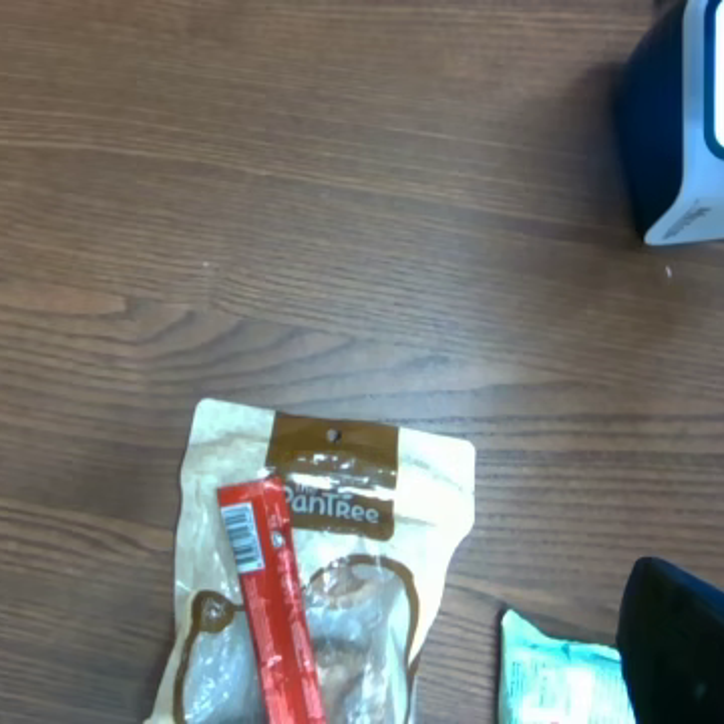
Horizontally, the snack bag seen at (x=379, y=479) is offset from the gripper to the right.
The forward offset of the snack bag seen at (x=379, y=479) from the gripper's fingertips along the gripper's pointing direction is twenty-one centimetres.
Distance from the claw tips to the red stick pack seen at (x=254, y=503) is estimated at twenty-three centimetres.
